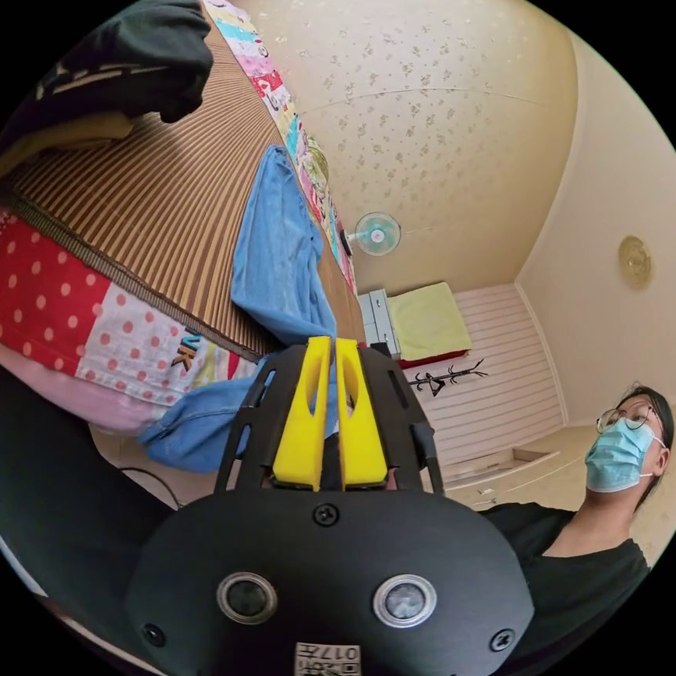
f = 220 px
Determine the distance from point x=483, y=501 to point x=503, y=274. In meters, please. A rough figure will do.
3.3 meters.
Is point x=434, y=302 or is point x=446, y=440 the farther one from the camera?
Point x=434, y=302.
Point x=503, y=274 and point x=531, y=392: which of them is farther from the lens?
Point x=503, y=274.
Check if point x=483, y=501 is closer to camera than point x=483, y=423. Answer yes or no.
Yes.
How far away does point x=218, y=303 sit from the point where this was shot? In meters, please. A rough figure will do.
0.3 meters.
